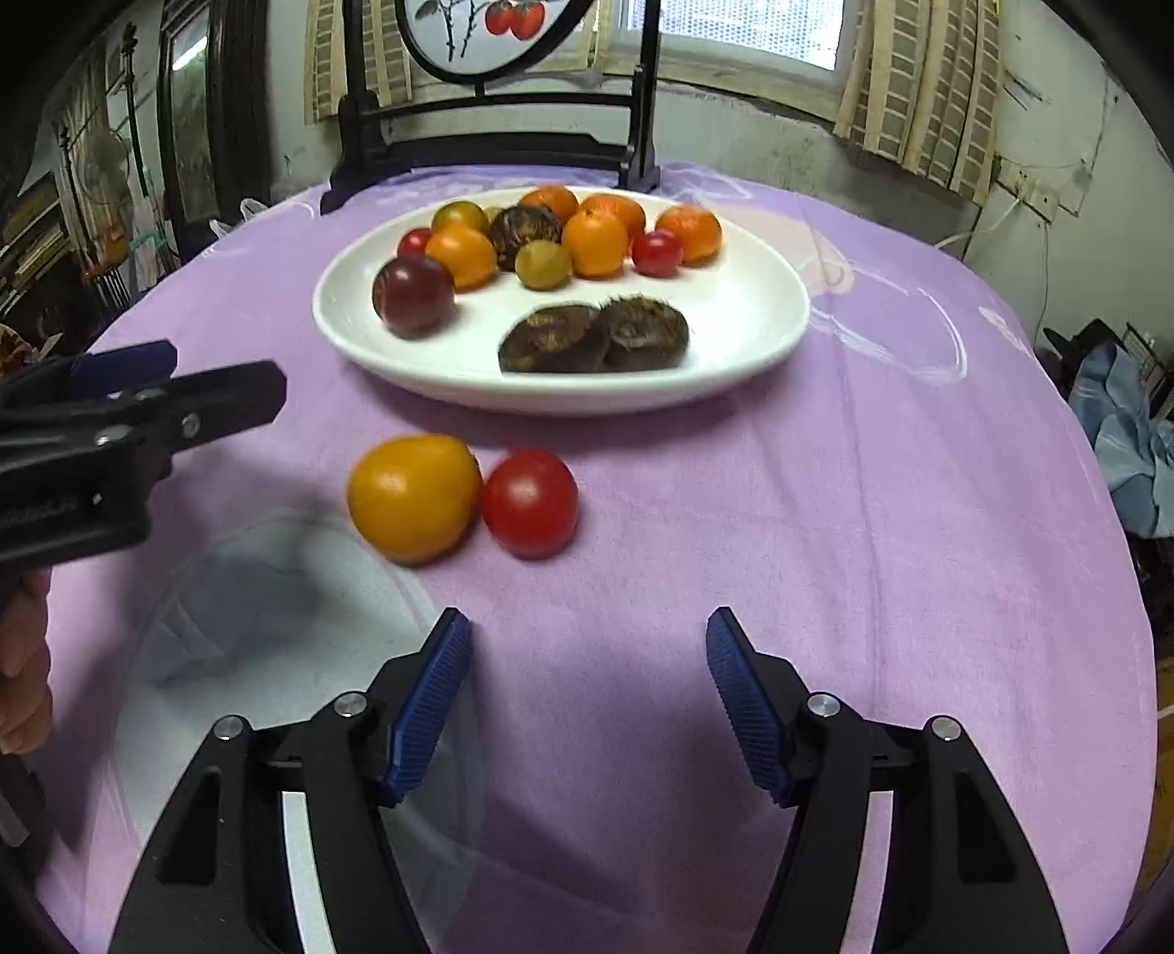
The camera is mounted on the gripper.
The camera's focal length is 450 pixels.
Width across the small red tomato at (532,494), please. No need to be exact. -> Probably around 3 cm.
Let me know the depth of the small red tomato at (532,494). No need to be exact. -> 13 cm or so.
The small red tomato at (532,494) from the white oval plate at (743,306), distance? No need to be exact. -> The distance is about 18 cm.
